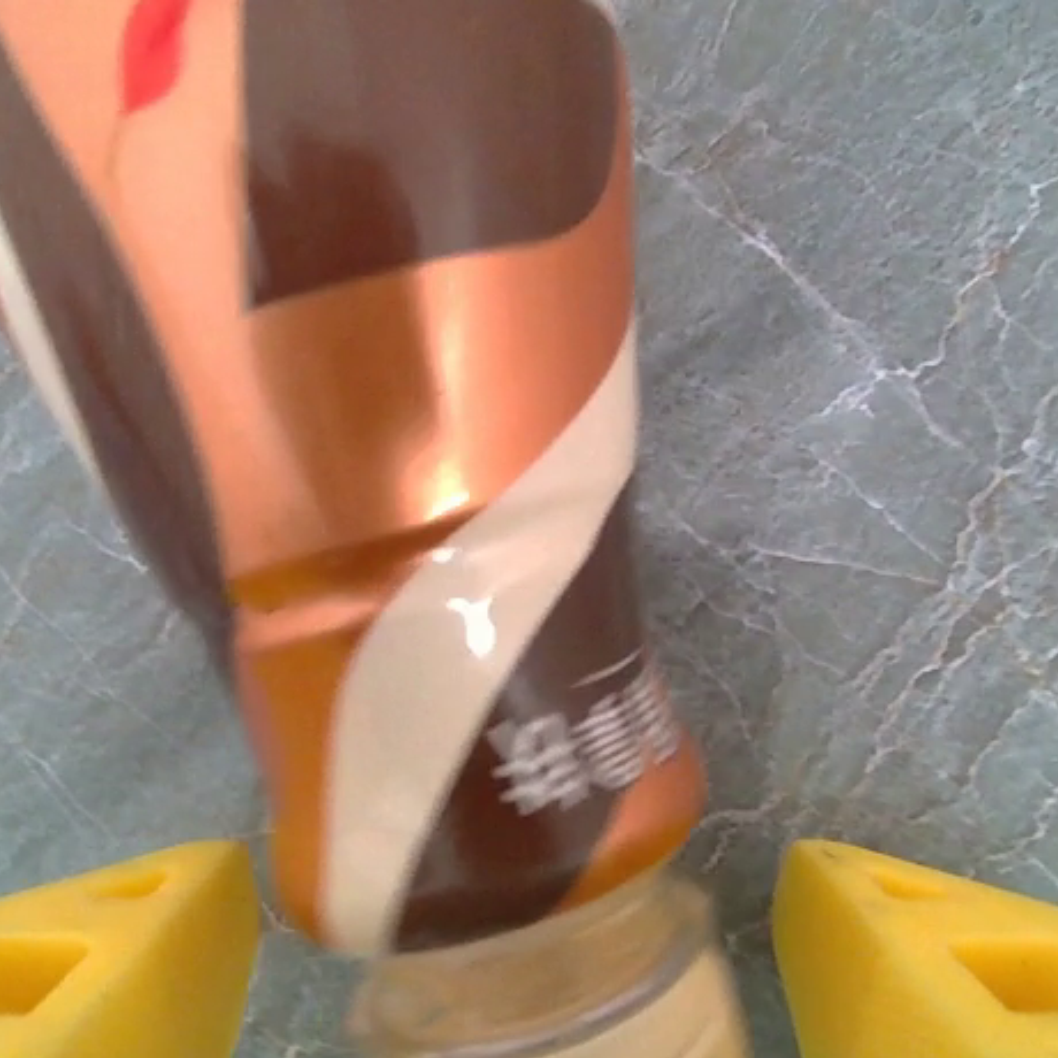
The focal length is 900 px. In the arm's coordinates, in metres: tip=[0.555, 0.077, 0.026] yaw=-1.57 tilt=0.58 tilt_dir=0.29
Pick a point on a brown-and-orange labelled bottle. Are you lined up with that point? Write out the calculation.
Brown-and-orange labelled bottle: at (394, 458)
Where the gripper would land: (518, 882)
Gap right in the picture ≈ -0.003 m
Gap up in the picture ≈ 0.038 m
Picture right, in the arm's axes = (cos(yaw), sin(yaw)) = (cos(-1.57), sin(-1.57)) = (0.001, -1.000)
Picture up, in the arm's axes = (-sin(yaw), cos(yaw)) = (1.000, 0.001)
Move = gap right × picture right + gap up × picture up = -0.003 × (0.001, -1.000) + 0.038 × (1.000, 0.001) = (0.038, 0.003) m
Target = tip + move = (0.555, 0.077) + (0.038, 0.003) = (0.593, 0.080) m
Distance to move = √(0.038² + 0.003²) = 0.038 m
Lined up (within 0.02 m)? 0.038 ≥ 0.02, so no
